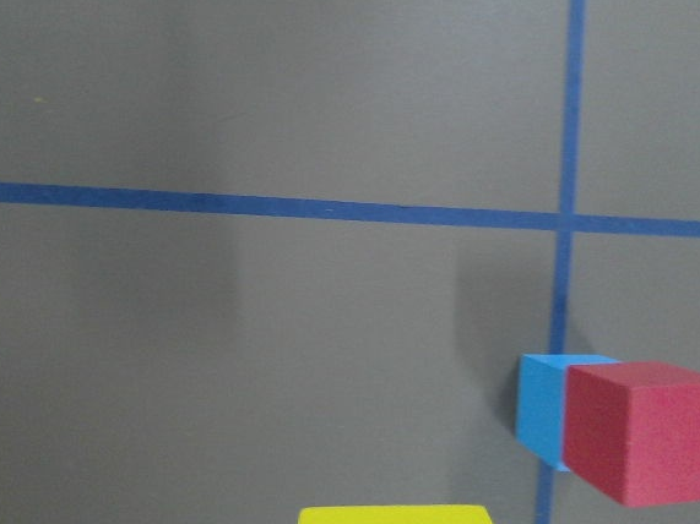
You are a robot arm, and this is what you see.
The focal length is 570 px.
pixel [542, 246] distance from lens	0.326 meters
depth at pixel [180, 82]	0.290 meters
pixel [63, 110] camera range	0.281 meters
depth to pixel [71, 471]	0.287 meters
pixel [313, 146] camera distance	0.303 meters
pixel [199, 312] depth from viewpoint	0.296 meters
